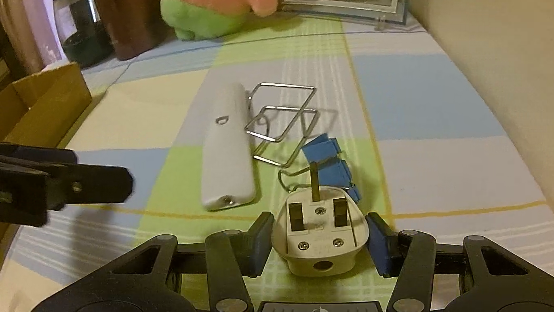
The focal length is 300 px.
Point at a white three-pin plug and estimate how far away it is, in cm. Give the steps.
Position in the image: (321, 236)
Edges: (290, 271), (348, 194)
Span in the image = √((348 - 290)² + (271 - 194)²) = 96 px
Physical span ≈ 4.4 cm
Depth = focal length · physical span / span in the image = 300 · 4.4 / 96 = 13.8 cm
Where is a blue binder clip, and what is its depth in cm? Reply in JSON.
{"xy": [333, 160], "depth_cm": 16.2}
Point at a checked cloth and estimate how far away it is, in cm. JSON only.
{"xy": [421, 92], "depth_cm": 27.2}
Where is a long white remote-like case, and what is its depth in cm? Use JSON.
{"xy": [227, 149], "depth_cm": 22.0}
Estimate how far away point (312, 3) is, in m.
0.429
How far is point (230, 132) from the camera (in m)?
0.232
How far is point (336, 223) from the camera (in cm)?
13.2
